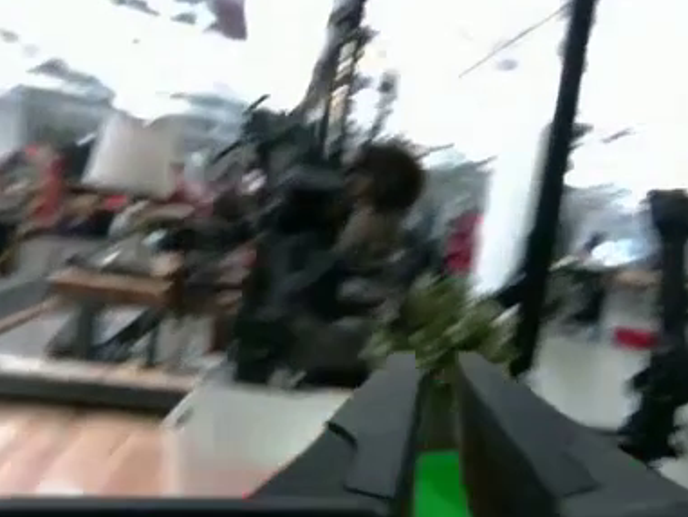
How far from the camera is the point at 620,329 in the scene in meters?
5.233

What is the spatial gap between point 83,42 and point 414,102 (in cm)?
262.3

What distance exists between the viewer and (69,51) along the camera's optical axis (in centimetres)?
473.3

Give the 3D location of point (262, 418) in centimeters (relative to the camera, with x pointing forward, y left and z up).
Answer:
(65.7, 8.9, -17.9)

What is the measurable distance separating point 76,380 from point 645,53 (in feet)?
14.313

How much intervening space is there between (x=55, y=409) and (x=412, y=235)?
518 millimetres

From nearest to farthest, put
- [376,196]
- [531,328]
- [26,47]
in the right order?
[376,196] → [531,328] → [26,47]

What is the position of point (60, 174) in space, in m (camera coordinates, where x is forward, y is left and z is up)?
(4.880, 2.255, 0.668)

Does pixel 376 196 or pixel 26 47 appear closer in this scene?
pixel 376 196

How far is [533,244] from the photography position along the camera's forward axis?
30.91 inches

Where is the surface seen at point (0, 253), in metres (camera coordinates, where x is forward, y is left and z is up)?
(4.900, 2.739, 0.032)

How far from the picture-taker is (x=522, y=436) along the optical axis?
6.9 centimetres

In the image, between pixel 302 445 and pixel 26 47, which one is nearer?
pixel 302 445

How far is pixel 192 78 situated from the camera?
480.4cm

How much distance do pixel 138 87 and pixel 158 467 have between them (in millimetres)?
4681

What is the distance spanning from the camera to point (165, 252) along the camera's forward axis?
192.2 centimetres

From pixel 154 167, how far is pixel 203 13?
132.06 inches

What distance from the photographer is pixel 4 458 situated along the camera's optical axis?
23.53 inches

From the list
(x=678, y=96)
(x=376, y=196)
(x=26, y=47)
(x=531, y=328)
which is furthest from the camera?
(x=26, y=47)

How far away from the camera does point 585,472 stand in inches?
2.35

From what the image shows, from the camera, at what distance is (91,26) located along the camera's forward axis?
4.710m

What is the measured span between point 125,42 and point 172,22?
395 millimetres

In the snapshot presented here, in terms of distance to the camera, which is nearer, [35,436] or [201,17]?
[35,436]
